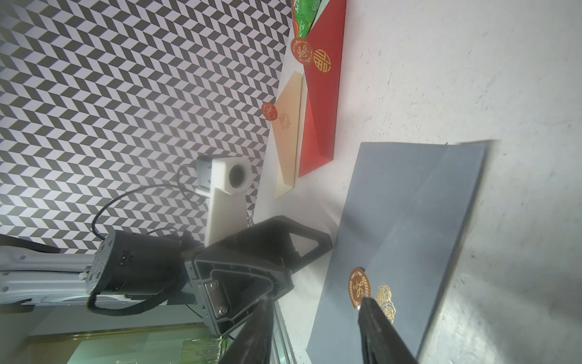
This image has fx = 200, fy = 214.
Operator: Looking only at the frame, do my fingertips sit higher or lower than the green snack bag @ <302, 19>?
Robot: lower
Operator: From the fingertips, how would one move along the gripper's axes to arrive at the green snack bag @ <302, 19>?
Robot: left by 0.4 inches; up by 7.2 inches; forward by 15.9 inches
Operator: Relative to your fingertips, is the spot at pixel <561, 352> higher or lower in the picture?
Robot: lower
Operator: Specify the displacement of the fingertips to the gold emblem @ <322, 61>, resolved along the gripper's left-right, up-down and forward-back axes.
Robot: right by 0.7 inches; up by 4.2 inches; forward by 8.1 inches
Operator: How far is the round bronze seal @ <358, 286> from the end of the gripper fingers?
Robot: 3.2 inches
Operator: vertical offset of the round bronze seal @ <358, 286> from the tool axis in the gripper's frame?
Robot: down by 1.9 inches
